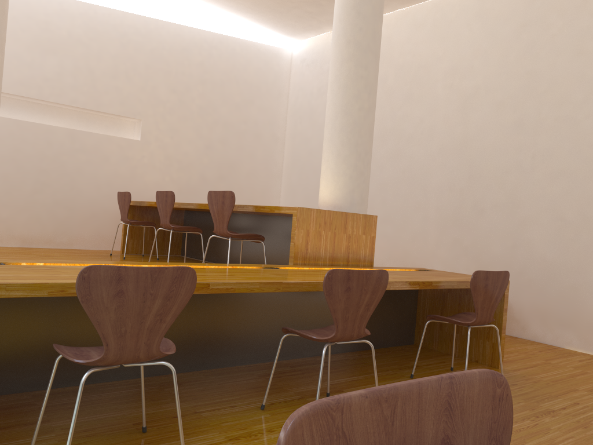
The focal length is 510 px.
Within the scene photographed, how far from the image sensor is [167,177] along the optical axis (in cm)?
665

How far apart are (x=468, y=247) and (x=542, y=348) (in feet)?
4.08

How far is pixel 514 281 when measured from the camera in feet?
15.8

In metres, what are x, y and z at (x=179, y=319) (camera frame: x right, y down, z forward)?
(-0.64, 0.53, 2.81)

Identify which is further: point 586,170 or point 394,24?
point 394,24

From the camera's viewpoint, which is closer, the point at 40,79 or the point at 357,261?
the point at 357,261

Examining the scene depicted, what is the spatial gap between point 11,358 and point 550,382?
3066 mm

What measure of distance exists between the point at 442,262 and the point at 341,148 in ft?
6.42

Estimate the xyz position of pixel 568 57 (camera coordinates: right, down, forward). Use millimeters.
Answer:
(2413, -1464, 4547)

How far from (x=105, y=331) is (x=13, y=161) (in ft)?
15.7

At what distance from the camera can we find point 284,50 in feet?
25.3

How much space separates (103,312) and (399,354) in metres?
2.58

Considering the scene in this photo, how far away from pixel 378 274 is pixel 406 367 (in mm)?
1328

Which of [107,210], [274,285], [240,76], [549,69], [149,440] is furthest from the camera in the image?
[240,76]

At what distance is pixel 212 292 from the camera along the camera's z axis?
2.10m

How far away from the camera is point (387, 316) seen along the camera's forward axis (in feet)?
12.6

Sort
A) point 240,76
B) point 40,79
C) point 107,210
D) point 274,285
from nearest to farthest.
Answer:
point 274,285
point 40,79
point 107,210
point 240,76

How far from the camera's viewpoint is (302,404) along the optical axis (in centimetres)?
249

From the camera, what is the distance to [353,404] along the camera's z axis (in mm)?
519

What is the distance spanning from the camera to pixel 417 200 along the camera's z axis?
575cm

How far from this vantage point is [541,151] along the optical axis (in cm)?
469

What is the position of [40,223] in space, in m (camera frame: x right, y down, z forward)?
(-2.87, 0.01, 5.74)

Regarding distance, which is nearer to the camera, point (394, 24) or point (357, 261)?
point (357, 261)
